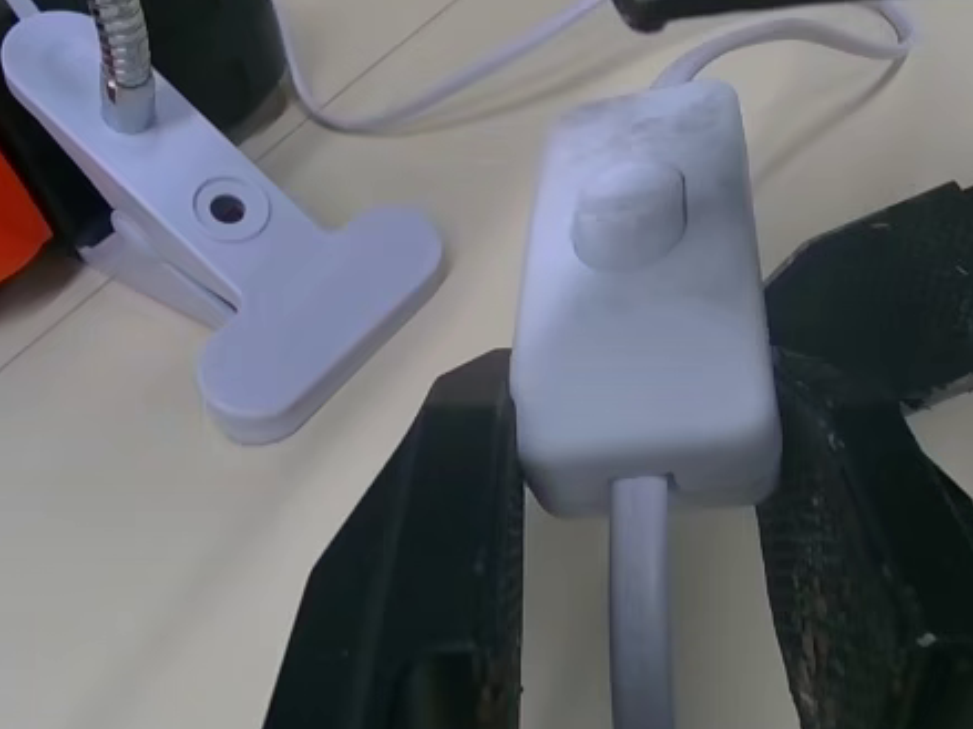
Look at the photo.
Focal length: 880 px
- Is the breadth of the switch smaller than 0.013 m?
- no
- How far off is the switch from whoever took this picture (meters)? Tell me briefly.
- That's 0.089 m.
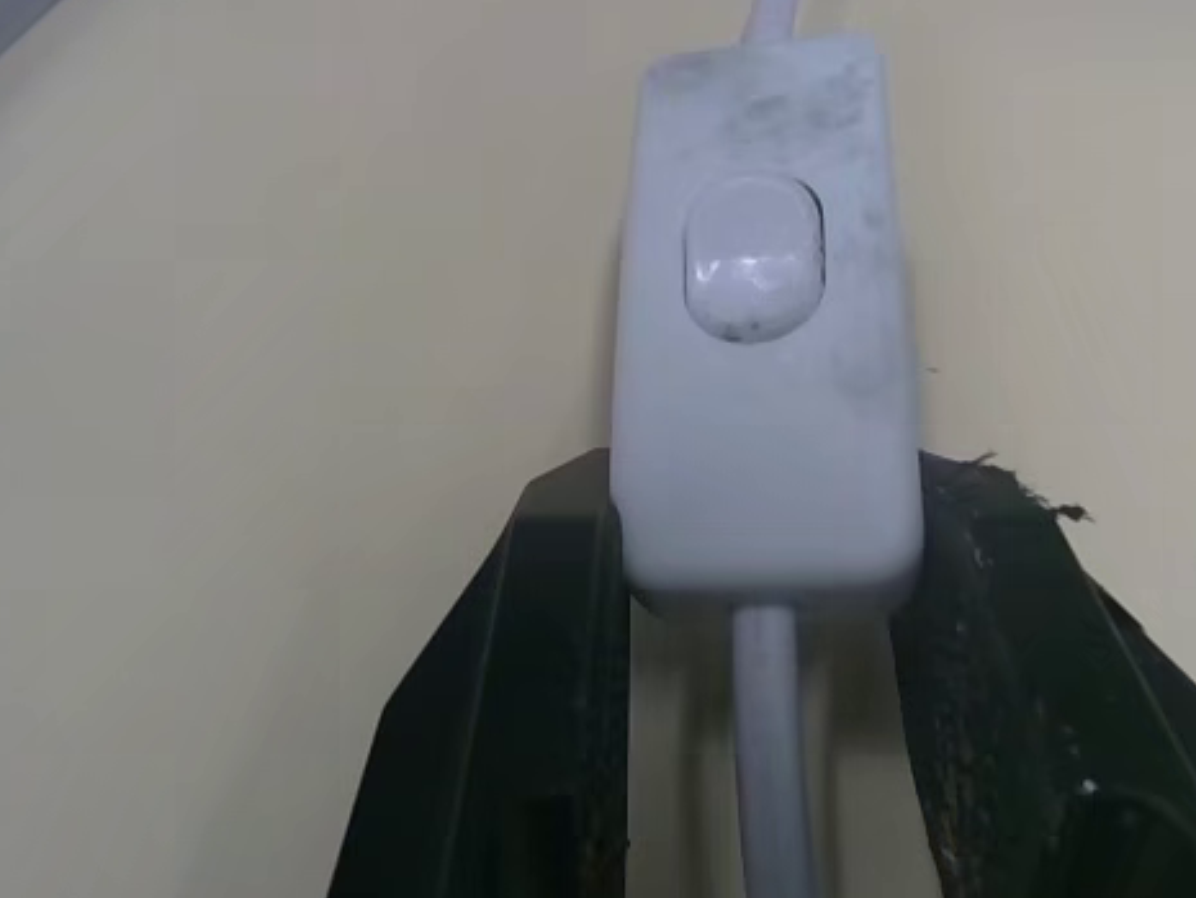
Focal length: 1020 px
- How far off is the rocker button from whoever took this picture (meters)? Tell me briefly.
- That's 0.084 m.
